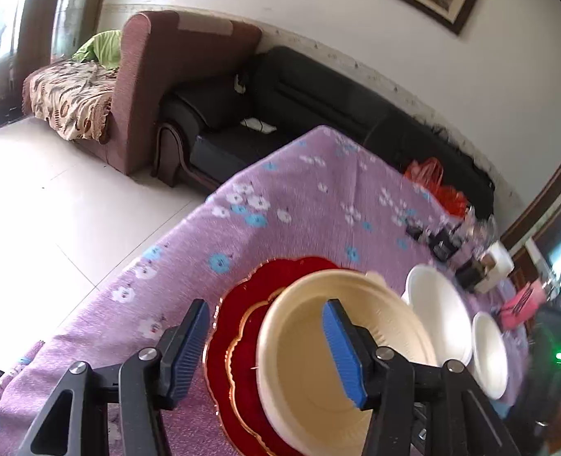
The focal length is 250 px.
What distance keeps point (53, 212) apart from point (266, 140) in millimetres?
1201

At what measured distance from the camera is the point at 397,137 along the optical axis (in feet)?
4.185

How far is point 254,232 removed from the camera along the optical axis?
0.896 ft

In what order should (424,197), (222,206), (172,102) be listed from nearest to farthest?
(222,206), (424,197), (172,102)

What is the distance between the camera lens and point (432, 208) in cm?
60.0

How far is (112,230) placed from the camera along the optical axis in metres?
1.001

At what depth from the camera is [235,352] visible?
15.6cm

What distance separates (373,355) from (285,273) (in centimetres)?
14.4

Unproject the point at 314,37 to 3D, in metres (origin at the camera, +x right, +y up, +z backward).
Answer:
(0.243, 1.270, -1.317)

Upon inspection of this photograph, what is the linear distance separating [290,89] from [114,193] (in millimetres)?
1162

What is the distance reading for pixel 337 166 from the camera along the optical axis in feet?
1.644

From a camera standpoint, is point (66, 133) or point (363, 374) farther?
point (66, 133)

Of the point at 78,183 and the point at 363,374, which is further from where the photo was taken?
the point at 78,183

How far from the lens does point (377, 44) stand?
1.207 metres

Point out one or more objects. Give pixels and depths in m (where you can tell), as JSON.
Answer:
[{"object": "black sofa", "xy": [308, 97], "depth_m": 1.333}, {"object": "red plate", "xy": [238, 355], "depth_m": 0.156}, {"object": "cream bowl", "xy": [308, 392]}, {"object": "maroon armchair", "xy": [168, 80], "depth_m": 0.988}]

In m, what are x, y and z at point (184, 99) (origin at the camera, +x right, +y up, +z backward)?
(-0.449, 0.621, -1.030)

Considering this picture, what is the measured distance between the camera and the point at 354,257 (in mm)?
330

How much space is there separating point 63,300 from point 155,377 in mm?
1065
